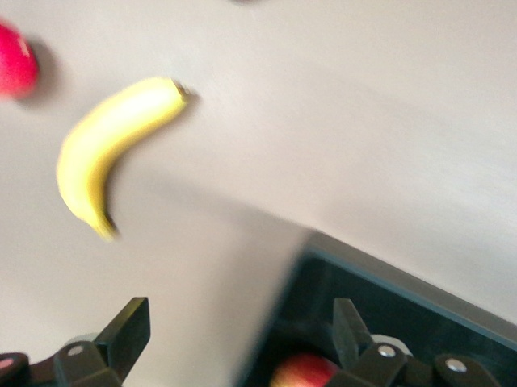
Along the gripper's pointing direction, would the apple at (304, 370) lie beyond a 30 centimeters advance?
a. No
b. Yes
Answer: a
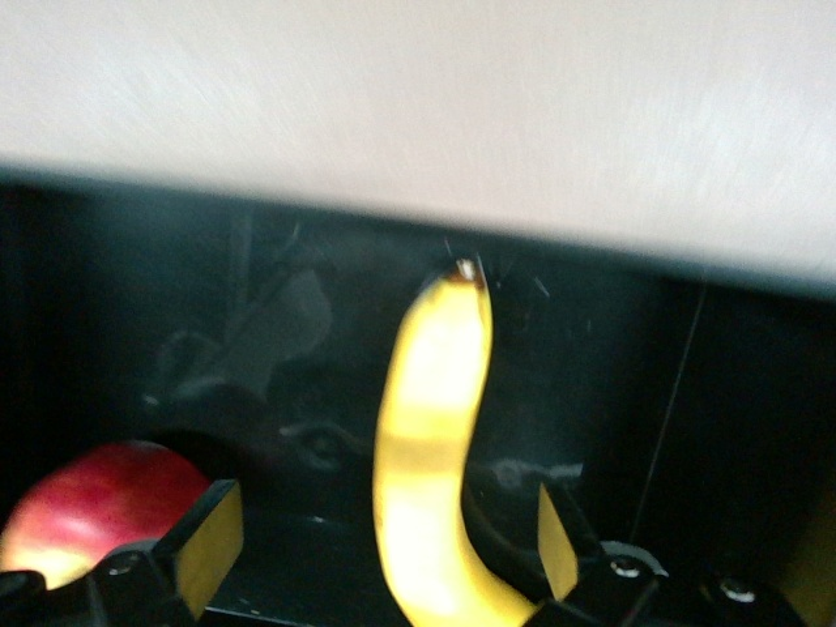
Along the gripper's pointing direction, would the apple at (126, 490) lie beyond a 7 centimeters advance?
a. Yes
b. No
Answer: b
